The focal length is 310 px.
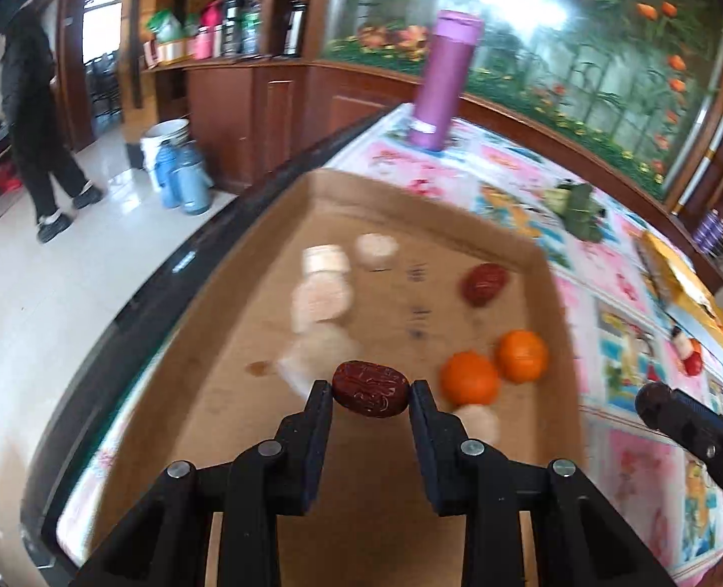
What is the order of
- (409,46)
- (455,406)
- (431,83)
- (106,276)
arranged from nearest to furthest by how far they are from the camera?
1. (455,406)
2. (431,83)
3. (409,46)
4. (106,276)

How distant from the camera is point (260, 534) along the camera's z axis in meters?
0.04

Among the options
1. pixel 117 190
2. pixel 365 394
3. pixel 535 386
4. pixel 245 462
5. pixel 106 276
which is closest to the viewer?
pixel 245 462

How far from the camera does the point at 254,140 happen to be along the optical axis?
1.25 metres

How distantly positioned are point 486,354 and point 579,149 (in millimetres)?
1275

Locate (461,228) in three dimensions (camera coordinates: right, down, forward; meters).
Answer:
(0.080, -0.053, 0.234)

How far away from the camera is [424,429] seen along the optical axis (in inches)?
3.37

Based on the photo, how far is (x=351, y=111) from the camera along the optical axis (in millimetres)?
1162

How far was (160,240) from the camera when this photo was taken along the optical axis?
120.9 centimetres

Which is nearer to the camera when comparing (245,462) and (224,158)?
(245,462)

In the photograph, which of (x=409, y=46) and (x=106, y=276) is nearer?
(x=409, y=46)

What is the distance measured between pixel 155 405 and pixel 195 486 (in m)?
0.07

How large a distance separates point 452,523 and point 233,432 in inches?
4.56

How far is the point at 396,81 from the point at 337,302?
1.21 m

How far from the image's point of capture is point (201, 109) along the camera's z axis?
1167 mm

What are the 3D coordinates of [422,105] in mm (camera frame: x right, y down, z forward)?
(81, -259, 362)

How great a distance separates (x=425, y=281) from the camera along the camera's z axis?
8.48 inches

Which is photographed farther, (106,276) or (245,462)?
(106,276)

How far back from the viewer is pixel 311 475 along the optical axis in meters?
0.07

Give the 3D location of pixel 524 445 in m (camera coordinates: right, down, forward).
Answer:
(0.095, 0.088, 0.146)

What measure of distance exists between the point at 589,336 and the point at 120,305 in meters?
1.38

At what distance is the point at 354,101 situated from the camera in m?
1.12

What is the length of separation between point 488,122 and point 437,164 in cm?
90.3
